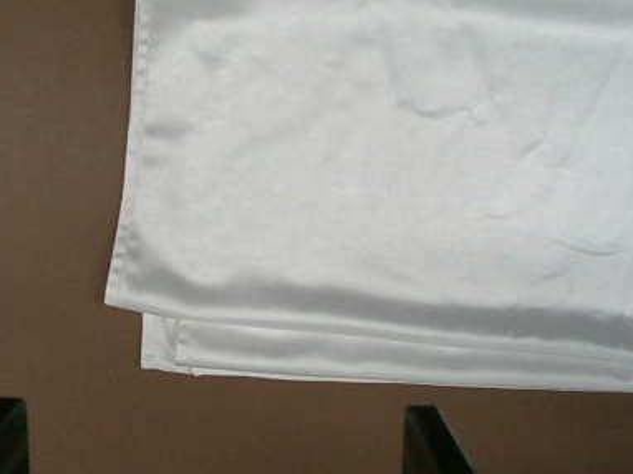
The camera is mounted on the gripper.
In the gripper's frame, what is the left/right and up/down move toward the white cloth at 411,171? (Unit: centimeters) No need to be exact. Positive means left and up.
-14, 4

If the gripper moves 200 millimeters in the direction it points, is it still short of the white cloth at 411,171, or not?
yes

